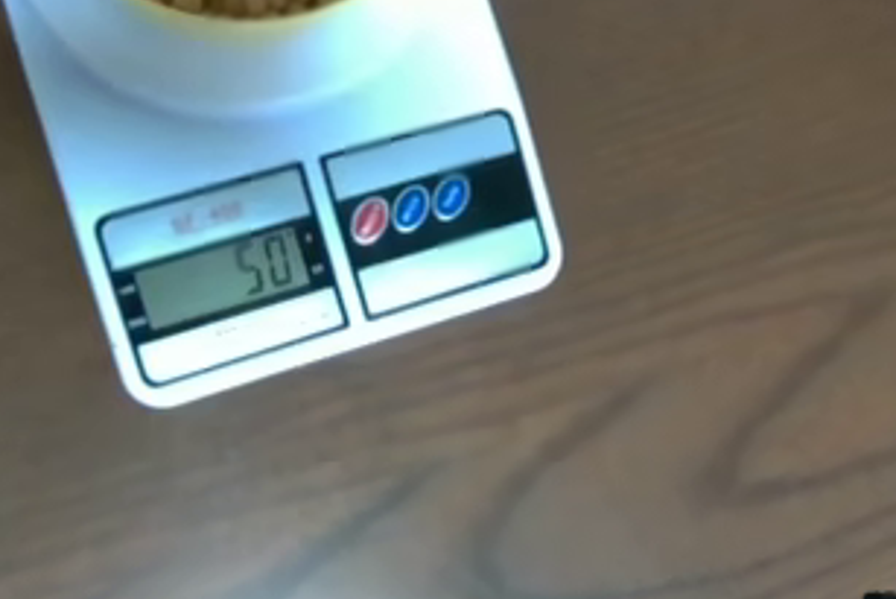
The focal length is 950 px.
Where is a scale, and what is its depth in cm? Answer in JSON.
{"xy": [316, 217], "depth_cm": 30.7}
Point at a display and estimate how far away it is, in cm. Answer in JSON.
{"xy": [220, 279], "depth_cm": 30.0}
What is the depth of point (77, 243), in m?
0.31
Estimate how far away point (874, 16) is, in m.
0.38
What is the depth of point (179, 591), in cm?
30.6
